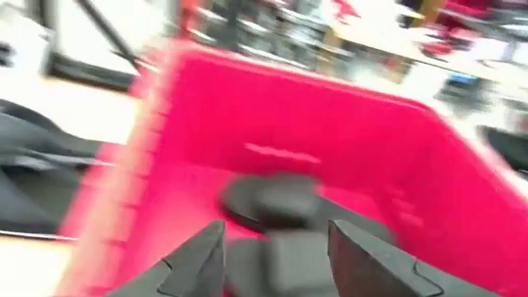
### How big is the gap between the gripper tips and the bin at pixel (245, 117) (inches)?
16 inches

